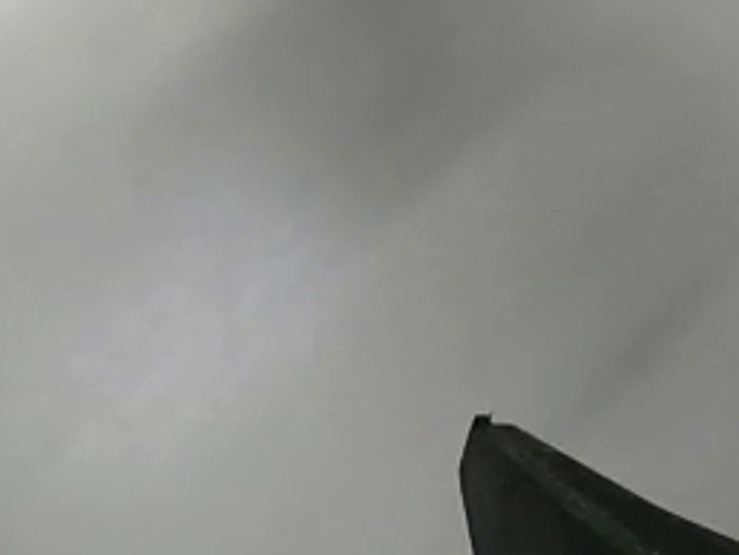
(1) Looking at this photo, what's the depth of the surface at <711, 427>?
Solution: about 52.3 centimeters
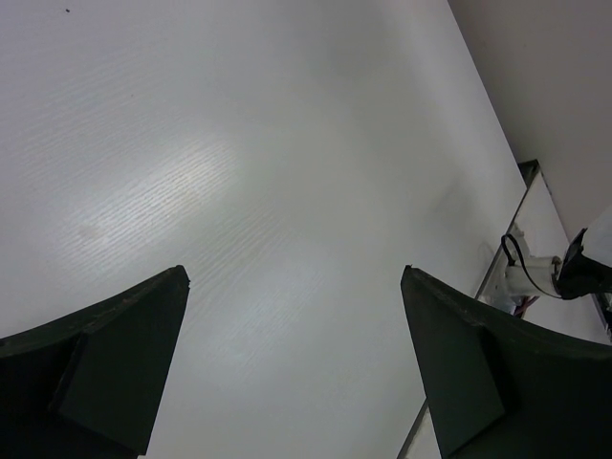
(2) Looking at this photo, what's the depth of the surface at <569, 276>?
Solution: about 55.7 centimeters
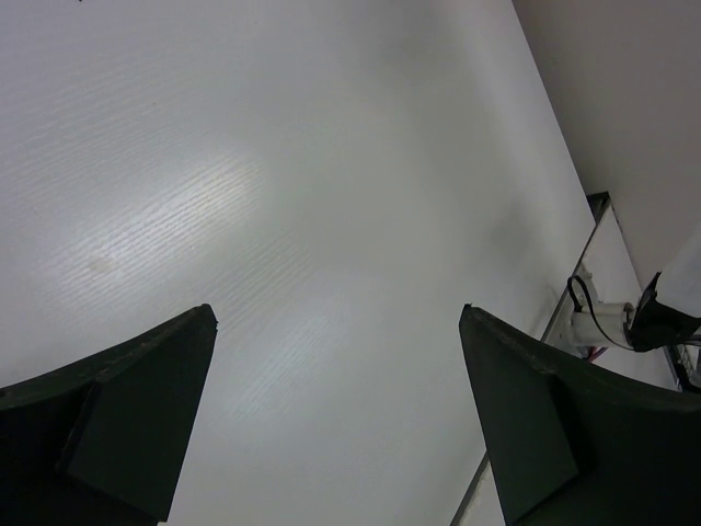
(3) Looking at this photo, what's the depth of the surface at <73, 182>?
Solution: about 25.5 centimeters
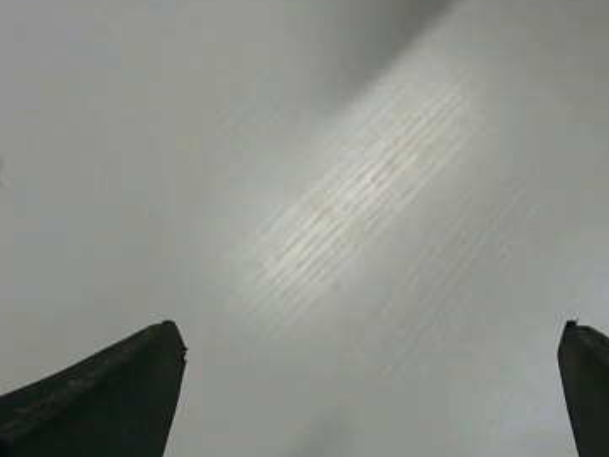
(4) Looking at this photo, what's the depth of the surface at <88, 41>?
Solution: about 33.2 centimeters
